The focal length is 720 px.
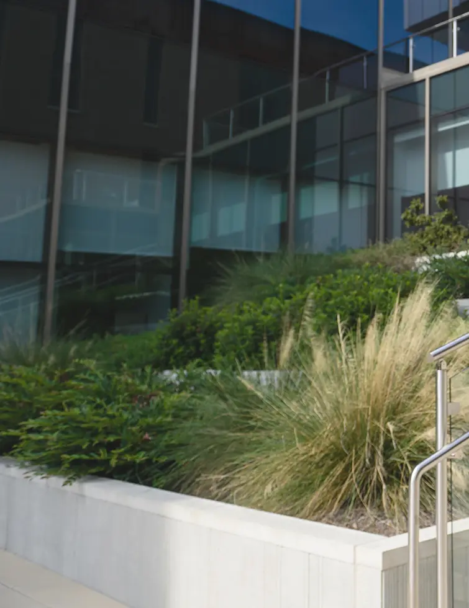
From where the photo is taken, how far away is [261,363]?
20.7ft

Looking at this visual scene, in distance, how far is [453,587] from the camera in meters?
2.57

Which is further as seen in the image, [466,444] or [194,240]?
[194,240]

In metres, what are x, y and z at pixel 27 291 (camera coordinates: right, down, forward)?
(-2.55, -0.16, 8.91)

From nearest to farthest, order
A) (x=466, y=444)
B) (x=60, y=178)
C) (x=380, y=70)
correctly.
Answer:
1. (x=466, y=444)
2. (x=60, y=178)
3. (x=380, y=70)

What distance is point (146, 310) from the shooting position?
31.7 ft

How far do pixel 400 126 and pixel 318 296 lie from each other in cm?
657

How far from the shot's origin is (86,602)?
3543 mm

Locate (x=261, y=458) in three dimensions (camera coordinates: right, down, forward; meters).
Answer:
(0.13, 0.77, 3.59)

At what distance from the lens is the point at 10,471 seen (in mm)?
4535

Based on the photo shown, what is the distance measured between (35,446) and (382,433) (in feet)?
6.83

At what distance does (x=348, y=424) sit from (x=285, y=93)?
8737mm

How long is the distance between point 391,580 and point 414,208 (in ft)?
30.6

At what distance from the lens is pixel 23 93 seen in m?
9.05

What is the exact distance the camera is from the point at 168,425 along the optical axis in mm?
4297

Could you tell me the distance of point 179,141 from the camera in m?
10.3

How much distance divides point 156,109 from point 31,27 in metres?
1.94

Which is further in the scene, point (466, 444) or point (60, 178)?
point (60, 178)

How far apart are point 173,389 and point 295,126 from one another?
7.26m

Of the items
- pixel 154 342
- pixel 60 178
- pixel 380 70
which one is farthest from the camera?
pixel 380 70

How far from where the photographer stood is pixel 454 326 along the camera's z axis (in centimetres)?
502

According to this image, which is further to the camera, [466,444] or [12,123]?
[12,123]

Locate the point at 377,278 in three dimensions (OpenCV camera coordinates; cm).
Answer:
(144, -26, 730)
